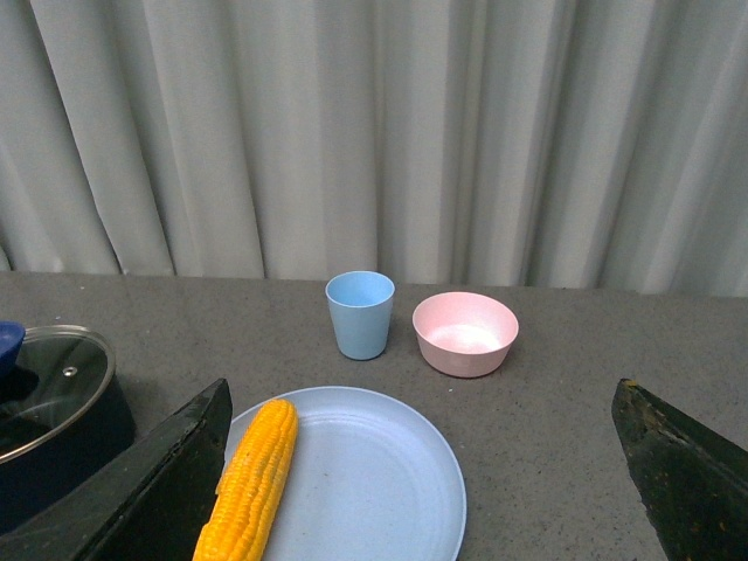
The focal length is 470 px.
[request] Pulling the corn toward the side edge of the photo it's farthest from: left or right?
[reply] right
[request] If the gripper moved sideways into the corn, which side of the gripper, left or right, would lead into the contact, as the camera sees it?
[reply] left
